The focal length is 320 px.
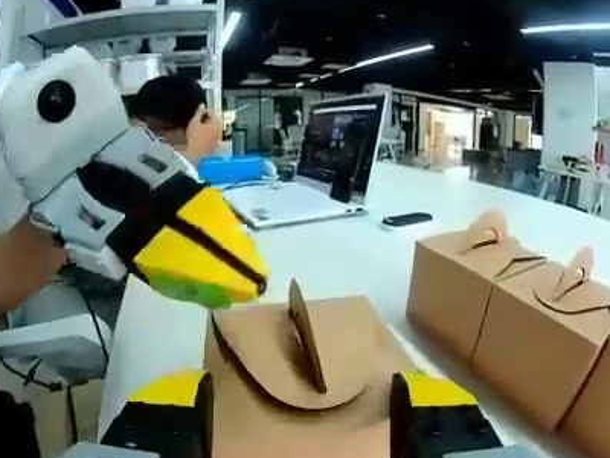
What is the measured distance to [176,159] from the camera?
14.7cm

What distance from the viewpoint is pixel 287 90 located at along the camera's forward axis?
18.116ft

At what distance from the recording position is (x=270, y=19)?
12.308 feet

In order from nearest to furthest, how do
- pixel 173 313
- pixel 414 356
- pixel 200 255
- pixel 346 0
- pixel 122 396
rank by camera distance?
pixel 200 255 < pixel 122 396 < pixel 414 356 < pixel 173 313 < pixel 346 0

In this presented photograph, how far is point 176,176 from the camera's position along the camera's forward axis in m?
0.141

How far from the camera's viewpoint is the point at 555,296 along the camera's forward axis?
168mm

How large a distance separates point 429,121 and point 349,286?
18.457 feet

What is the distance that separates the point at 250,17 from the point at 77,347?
4.541 meters

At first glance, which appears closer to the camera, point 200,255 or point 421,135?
point 200,255

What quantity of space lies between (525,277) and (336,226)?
1.377 feet

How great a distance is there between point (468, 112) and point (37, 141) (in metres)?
6.132

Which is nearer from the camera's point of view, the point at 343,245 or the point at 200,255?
the point at 200,255

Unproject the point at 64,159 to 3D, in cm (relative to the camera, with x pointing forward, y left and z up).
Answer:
(12.9, 12.3, 3.6)

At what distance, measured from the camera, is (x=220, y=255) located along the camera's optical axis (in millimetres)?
119

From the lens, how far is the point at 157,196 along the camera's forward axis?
0.440 feet

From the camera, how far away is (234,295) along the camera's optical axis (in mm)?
115

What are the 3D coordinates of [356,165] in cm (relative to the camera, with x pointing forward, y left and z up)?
(68.3, -11.1, 13.7)

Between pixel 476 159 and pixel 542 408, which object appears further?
pixel 476 159

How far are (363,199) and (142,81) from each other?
191.8 cm

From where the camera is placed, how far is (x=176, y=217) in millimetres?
126

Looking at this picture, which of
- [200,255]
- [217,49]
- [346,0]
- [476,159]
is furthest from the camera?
[476,159]

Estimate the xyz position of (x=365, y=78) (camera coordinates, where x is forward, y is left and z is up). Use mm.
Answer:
(5278, -1087, 2694)

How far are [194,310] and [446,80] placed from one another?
19.469ft
